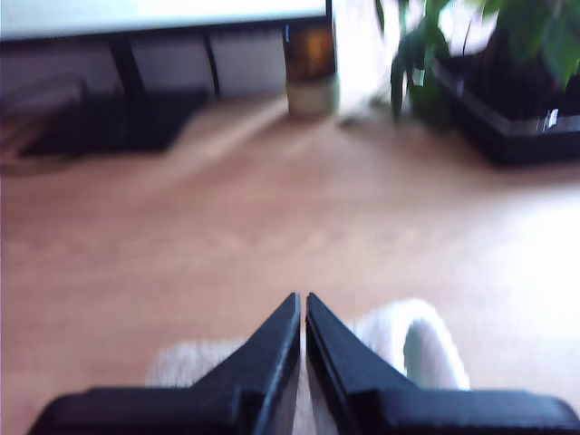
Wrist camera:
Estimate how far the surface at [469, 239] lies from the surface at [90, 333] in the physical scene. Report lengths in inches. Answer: Approximately 9.9 inches.
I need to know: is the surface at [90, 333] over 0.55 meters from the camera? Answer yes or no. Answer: No.
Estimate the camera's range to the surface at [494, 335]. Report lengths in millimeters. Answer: Approximately 219 millimeters.
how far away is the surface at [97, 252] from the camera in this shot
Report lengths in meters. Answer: Approximately 0.313 meters.
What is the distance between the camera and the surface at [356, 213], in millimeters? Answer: Approximately 317 millimeters.
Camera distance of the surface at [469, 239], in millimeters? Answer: Approximately 281 millimeters.
